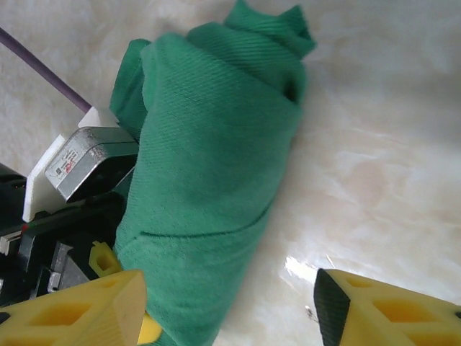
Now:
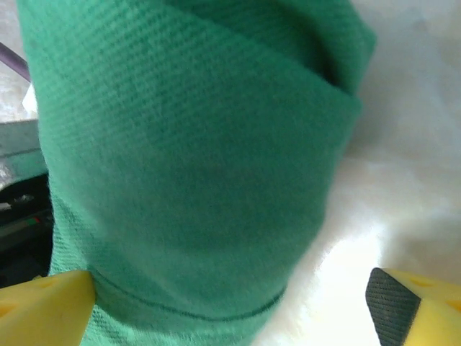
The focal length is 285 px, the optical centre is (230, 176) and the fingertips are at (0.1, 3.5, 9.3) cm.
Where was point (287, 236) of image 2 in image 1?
[267, 172]
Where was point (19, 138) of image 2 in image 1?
[109, 135]
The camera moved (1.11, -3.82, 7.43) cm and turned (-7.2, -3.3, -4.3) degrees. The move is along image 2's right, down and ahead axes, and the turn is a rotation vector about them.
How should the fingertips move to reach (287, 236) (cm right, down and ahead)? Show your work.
Same point in image 1: (267, 172)
Lens distortion: small
With the camera's turn undone = (267, 172) rotated by (7.2, 3.3, 4.3) degrees = (286, 139)
Shift in y = 139 - 236 = -97 px
Pixels from centre = 139 - 176 = -37 px
Depth = (focal length * move down - pixels from centre * move ahead) / shift = (285 * (-3.82) - (-37) * 7.43) / (-97) = (-1088.7 - (-274.91)) / (-97) = -813.79 / (-97) = 8.4 cm
Right of the camera = (x - centre x) * depth / focal length = (287 - 230) * 8.4 / 285 = 1.7 cm
Down from the camera = (y - centre y) * depth / focal length = (236 - 176) * 8.4 / 285 = 1.8 cm
From the fingertips = (right, down, depth) - fingertips = (1.7, 1.8, 8.4) - (0.1, 3.5, 9.3) = (1.6, -1.7, -0.9) cm
Between the fingers? no
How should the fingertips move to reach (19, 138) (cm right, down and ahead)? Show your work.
Same point in image 1: (109, 135)
Lens distortion: small
With the camera's turn undone = (109, 135) rotated by (7.2, 3.3, 4.3) degrees = (130, 90)
Shift in x = 130 - 19 = 111 px
Pixels from centre = 130 - 230 = -100 px
Depth = (focal length * move right - pixels from centre * move ahead) / shift = (285 * 1.11 - (-100) * 7.43) / 111 = (316.35 - (-743)) / 111 = 1059.35 / 111 = 9.5 cm
Right of the camera = (x - centre x) * depth / focal length = (19 - 230) * 9.5 / 285 = -7.0 cm
Down from the camera = (y - centre y) * depth / focal length = (138 - 176) * 9.5 / 285 = -1.3 cm
From the fingertips = (right, down, depth) - fingertips = (-7.0, -1.3, 9.5) - (0.1, 3.5, 9.3) = (-7.1, -4.8, 0.2) cm
Between the fingers? no
